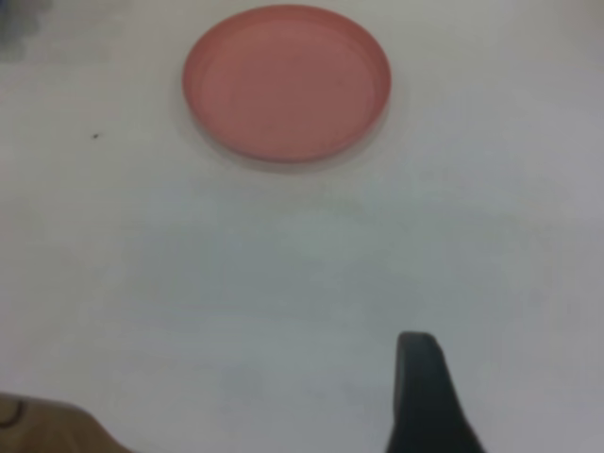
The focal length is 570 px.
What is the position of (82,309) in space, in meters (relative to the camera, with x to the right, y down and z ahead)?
(-0.170, 0.062, 0.460)

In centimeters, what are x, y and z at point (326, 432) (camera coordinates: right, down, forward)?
(2.1, 14.3, 41.0)

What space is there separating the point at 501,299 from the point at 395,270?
0.09m

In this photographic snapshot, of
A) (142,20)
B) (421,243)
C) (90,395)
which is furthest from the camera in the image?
(142,20)

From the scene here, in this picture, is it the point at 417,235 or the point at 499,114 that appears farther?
the point at 499,114

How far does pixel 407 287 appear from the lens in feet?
1.53

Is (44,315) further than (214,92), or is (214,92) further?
(214,92)

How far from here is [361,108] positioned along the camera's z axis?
55.6cm

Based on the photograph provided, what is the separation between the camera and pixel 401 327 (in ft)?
1.47

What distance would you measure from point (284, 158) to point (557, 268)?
0.819ft

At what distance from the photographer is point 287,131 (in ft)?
1.78

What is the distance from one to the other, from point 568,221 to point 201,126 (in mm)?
336

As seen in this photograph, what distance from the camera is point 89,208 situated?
0.51 meters

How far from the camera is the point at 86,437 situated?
1.346 feet

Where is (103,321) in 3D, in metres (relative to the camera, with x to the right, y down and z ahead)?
(-0.152, 0.071, 0.455)

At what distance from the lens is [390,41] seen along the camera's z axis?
0.61 meters

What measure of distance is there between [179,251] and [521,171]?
0.31m

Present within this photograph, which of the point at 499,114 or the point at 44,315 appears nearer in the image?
the point at 44,315

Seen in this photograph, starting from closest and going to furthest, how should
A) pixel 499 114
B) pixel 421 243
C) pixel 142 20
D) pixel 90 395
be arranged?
pixel 90 395, pixel 421 243, pixel 499 114, pixel 142 20

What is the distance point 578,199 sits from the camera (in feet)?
1.66

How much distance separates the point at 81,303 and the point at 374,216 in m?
0.25

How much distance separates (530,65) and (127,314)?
0.46 m

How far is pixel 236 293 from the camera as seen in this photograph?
0.47 meters
